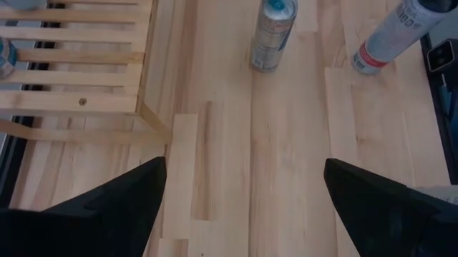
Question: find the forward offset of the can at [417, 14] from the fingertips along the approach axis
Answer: Roughly 0.237 m.

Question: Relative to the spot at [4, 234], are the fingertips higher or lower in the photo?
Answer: Higher.

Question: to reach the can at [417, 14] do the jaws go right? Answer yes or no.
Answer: yes

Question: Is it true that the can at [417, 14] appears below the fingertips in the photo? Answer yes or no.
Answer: No.

